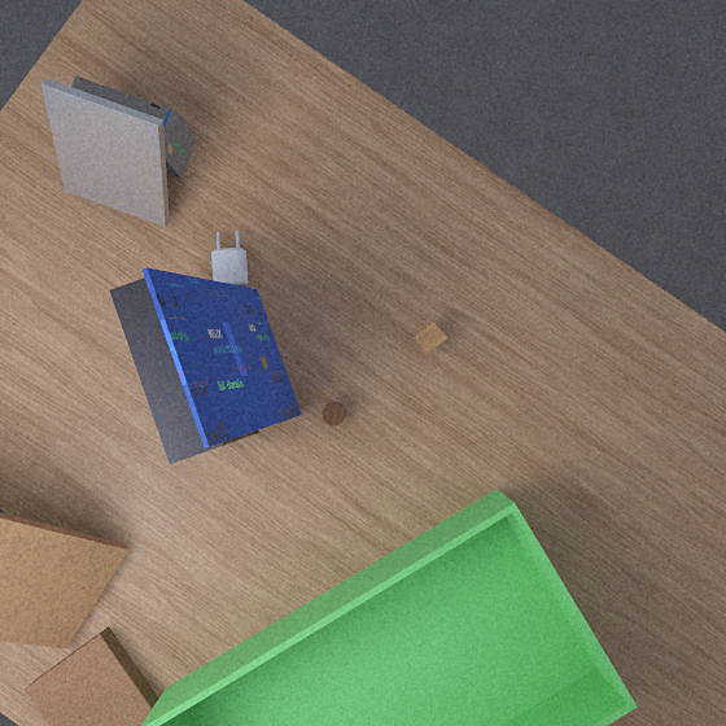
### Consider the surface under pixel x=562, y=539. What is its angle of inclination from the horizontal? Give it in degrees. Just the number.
0

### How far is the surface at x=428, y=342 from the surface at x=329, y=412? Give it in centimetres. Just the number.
12

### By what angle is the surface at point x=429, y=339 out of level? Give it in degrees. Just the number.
0

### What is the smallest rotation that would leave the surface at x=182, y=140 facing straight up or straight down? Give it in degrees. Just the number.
90

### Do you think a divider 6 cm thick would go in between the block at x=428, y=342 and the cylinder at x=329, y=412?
yes

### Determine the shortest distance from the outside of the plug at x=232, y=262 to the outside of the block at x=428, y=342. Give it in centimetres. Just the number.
17

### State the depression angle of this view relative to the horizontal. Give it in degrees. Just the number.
87

